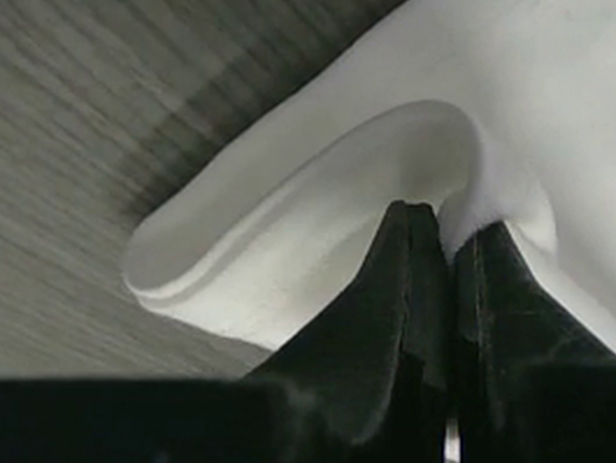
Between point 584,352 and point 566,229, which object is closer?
point 584,352

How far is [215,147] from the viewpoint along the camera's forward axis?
0.540 ft

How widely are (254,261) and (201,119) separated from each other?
27 millimetres

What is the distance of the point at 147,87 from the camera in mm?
152

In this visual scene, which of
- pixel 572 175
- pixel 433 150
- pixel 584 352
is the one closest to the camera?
pixel 584 352

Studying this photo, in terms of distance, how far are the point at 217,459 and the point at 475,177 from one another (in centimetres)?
10.5

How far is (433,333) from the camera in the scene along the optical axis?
0.311ft

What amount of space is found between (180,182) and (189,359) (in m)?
0.052

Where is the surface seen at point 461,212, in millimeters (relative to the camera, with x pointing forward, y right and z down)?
(128, 22, -3)

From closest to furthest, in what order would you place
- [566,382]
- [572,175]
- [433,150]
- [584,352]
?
[566,382]
[584,352]
[433,150]
[572,175]

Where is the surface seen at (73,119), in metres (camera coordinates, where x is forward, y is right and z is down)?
(0.153, -0.037, -0.018)

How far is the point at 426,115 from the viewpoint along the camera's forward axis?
0.147m

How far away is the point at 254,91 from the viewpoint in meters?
0.158

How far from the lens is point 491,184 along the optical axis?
0.440 feet

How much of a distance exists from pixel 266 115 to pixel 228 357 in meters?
0.068

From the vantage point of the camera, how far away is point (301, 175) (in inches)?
6.13

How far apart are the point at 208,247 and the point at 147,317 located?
1.25 inches

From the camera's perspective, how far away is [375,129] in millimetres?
150

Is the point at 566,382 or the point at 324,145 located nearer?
the point at 566,382

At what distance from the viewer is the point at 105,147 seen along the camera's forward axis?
0.158 metres

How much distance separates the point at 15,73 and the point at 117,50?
0.049ft

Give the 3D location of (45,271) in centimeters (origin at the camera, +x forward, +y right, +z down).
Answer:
(17.6, -4.6, 0.6)

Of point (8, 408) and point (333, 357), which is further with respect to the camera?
point (333, 357)
